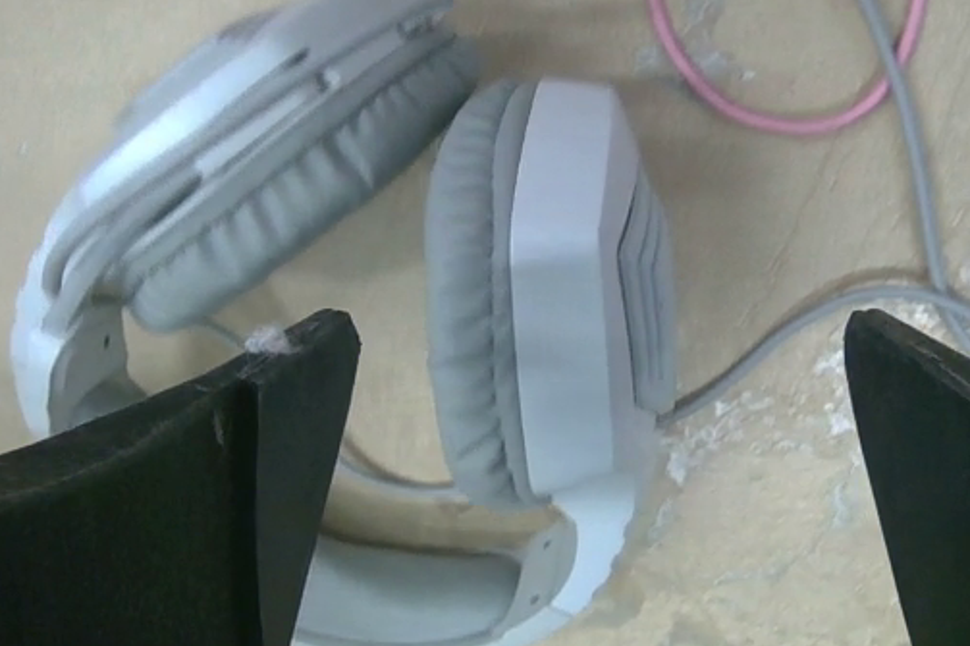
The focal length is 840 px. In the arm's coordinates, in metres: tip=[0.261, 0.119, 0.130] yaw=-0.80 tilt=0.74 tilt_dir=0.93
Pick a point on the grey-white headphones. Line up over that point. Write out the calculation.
Grey-white headphones: at (311, 101)
Spot straight below the gripper: (618, 291)
Gap right in the picture ≈ -0.066 m
Gap up in the picture ≈ 0.039 m
Picture right, in the arm's axes = (cos(yaw), sin(yaw)) = (cos(-0.80), sin(-0.80)) = (0.697, -0.717)
Picture up, in the arm's axes = (-sin(yaw), cos(yaw)) = (0.717, 0.697)
Move = gap right * picture right + gap up * picture up = -0.066 * (0.697, -0.717) + 0.039 * (0.717, 0.697) = (-0.018, 0.075) m
Goal = tip + move = (0.261, 0.119) + (-0.018, 0.075) = (0.243, 0.194) m
Length of the move = sqrt((-0.018)^2 + 0.075^2) = 0.077 m
Lined up to begin with (within 0.02 m)? 0.077 >= 0.02, so no
